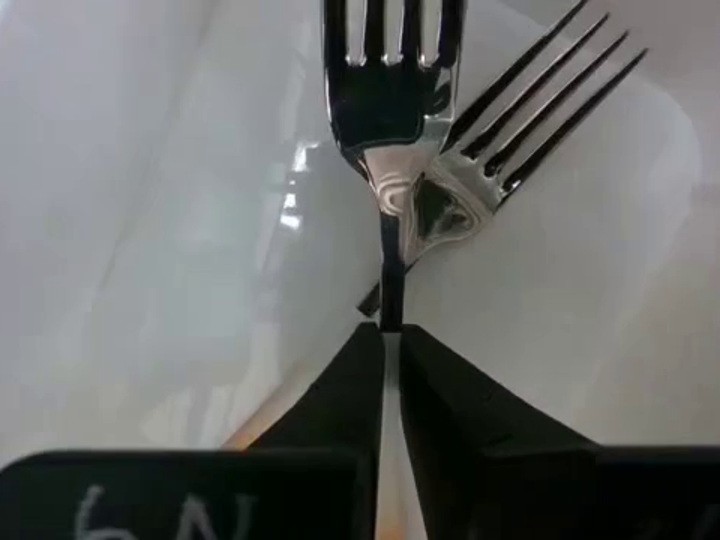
The gripper is lined up with the fork @ (464, 189) once it moves one centimetre right and three centimetres up.
